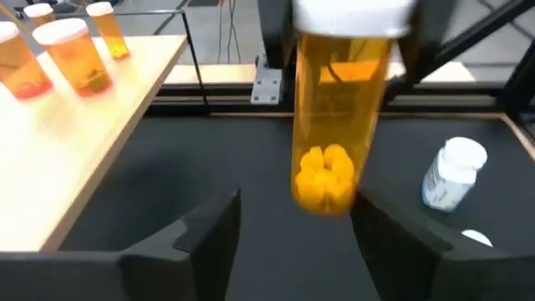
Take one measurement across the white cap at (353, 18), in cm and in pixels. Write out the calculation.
Actual size ≈ 2.4 cm
Edges: (293, 18), (407, 18)
Size in the image = 407 - 293 = 114 px
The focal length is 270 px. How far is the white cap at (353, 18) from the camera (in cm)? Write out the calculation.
Distance = focal length · actual size / size in the image = 270 · 2.4 / 114 = 5.7 cm
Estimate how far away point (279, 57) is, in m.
0.061
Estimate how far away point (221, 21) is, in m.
2.816
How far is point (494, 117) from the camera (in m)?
0.454
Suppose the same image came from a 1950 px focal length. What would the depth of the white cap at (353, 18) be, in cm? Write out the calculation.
Distance = focal length · actual size / size in the image = 1950 · 2.4 / 114 = 41.1 cm
